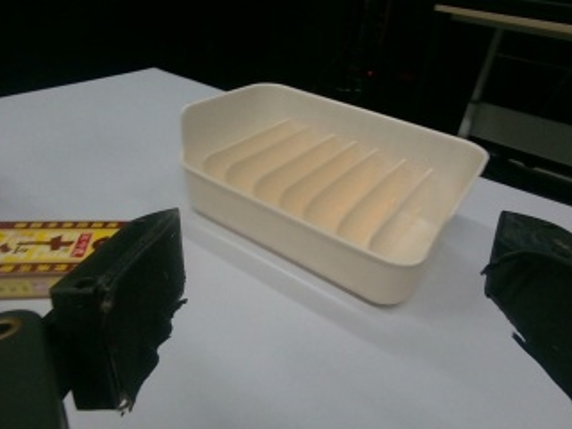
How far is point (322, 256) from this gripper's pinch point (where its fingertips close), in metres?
0.177

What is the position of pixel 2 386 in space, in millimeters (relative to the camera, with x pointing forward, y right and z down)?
(53, -38, 23)

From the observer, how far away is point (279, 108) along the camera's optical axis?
0.412 m

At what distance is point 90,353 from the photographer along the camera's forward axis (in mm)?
69

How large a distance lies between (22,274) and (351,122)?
29.2cm

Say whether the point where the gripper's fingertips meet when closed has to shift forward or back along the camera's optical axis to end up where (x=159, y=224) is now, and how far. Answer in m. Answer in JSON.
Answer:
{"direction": "back", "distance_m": 0.022}

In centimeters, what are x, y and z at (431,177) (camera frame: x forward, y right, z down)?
(34.3, 13.0, -3.3)

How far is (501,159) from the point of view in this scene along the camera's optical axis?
6.693 feet

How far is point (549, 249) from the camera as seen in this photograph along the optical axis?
70mm

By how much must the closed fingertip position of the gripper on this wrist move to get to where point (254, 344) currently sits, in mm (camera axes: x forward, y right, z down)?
(140, -32, 77)

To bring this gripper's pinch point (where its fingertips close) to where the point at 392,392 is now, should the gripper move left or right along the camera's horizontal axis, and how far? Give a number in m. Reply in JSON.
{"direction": "right", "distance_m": 0.052}

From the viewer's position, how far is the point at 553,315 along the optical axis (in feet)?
0.226

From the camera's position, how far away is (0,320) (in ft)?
0.215

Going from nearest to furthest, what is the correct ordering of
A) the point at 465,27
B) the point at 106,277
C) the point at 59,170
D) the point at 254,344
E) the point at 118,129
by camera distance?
1. the point at 106,277
2. the point at 254,344
3. the point at 59,170
4. the point at 118,129
5. the point at 465,27

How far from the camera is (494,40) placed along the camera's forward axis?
4.746ft

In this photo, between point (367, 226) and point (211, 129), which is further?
point (211, 129)

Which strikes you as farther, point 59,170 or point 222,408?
point 59,170

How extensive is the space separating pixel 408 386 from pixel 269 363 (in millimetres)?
86

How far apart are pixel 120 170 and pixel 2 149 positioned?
5.64 inches

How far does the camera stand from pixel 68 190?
379 mm

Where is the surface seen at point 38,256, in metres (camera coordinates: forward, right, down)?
(0.268, -0.168, 0.029)

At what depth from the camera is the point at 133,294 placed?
0.076m

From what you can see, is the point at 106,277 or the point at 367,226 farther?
the point at 367,226

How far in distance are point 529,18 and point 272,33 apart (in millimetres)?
1005

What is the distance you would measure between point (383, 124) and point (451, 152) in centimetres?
6.6

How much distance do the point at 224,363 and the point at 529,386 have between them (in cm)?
19.2

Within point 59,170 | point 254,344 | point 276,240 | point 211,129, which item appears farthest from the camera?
point 59,170
